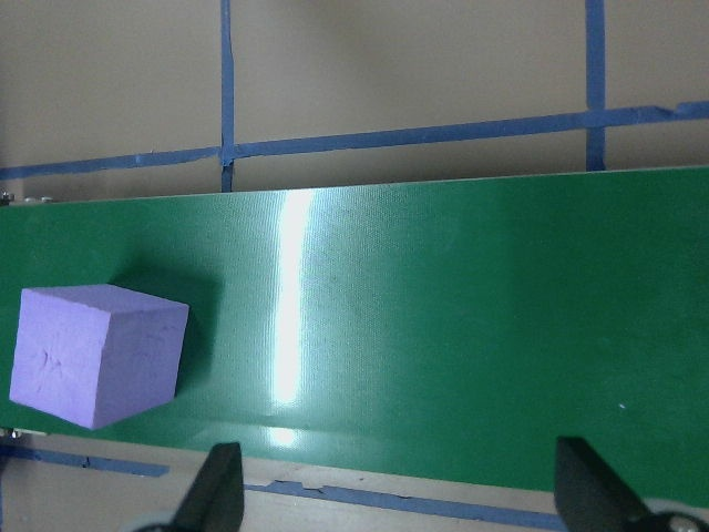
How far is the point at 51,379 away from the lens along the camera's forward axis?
267 mm

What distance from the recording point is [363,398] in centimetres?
27.6

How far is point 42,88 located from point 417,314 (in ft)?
1.25

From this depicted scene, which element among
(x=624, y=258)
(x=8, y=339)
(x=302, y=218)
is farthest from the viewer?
(x=8, y=339)

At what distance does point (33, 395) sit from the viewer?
0.892 feet

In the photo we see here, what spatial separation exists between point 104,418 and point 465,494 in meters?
0.22

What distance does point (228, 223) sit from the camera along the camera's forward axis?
0.30 m

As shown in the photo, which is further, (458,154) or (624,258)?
(458,154)

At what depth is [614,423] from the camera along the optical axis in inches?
9.41

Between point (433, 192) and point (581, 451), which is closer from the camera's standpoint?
point (581, 451)

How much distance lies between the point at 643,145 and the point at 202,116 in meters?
0.30

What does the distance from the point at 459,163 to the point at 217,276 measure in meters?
0.17

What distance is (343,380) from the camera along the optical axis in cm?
28.0

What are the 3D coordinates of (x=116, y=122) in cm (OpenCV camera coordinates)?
(-19.3, -11.4, 40.7)

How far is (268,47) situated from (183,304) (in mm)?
192

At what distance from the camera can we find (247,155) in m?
0.37

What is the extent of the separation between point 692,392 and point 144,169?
384 millimetres

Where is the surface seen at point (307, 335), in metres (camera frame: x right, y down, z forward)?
(-0.029, 0.039, 0.286)

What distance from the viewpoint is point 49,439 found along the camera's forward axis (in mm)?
432

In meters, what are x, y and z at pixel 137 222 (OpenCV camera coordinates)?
(-0.137, -0.027, 0.317)

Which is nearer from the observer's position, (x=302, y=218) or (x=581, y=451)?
(x=581, y=451)

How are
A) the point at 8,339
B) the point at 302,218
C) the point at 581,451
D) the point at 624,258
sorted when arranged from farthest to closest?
the point at 8,339
the point at 302,218
the point at 624,258
the point at 581,451

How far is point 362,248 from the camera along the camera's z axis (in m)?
0.28
